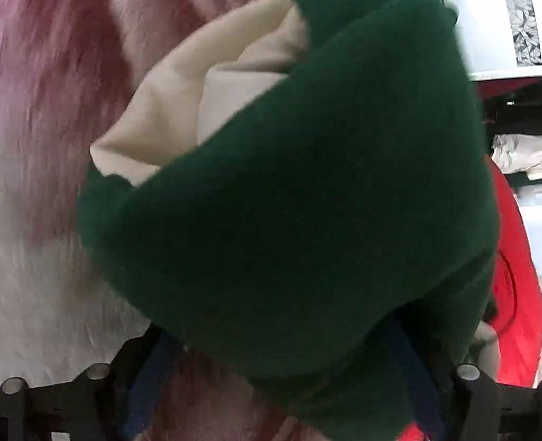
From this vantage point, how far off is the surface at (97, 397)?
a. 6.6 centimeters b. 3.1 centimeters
a
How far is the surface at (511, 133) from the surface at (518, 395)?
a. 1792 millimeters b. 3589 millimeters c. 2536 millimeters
a
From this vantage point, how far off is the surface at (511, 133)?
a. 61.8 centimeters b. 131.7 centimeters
b
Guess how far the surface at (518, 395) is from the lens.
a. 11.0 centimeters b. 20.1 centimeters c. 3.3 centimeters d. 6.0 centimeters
d
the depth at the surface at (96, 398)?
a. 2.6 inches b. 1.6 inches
a
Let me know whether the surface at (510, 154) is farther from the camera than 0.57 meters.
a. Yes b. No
a
